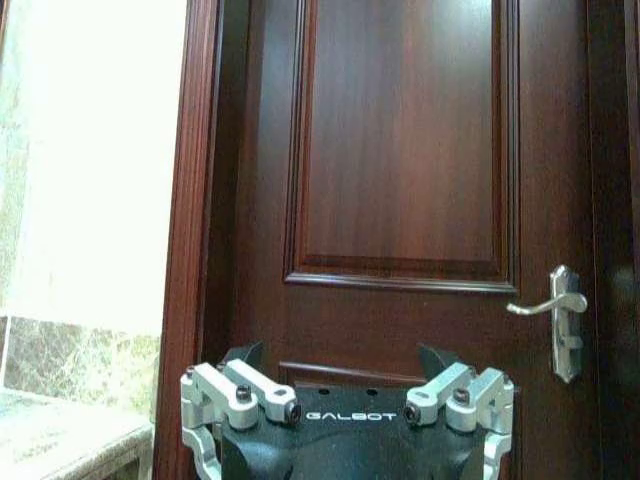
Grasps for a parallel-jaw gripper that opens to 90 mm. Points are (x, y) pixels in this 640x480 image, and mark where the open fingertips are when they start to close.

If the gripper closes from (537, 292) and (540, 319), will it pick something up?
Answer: Yes

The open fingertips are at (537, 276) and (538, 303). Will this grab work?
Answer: No

